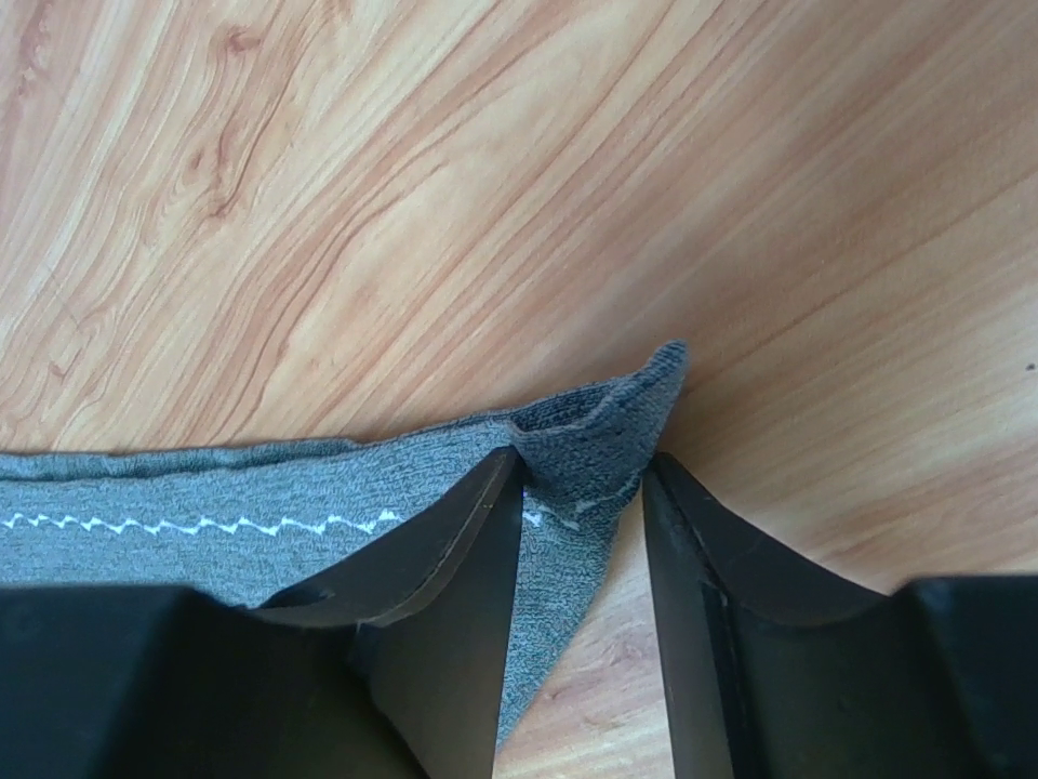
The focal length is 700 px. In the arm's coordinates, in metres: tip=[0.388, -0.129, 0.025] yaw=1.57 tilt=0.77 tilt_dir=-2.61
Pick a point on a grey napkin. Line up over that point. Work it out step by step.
Grey napkin: at (234, 520)
Where the gripper would land: (585, 467)
Gap right in the picture ≈ -0.130 m
Gap up in the picture ≈ -0.040 m
Picture right, in the arm's axes = (cos(yaw), sin(yaw)) = (cos(1.57), sin(1.57)) = (0.001, 1.000)
Picture up, in the arm's axes = (-sin(yaw), cos(yaw)) = (-1.000, 0.001)
Move = gap right · picture right + gap up · picture up = -0.130 · (0.001, 1.000) + (-0.040) · (-1.000, 0.001) = (0.040, -0.130) m
Target = tip + move = (0.388, -0.129) + (0.040, -0.130) = (0.428, -0.259) m
Distance to move = √(0.040² + (-0.130)²) = 0.136 m
Lined up to begin with (within 0.02 m)? 0.136 ≥ 0.02, so no
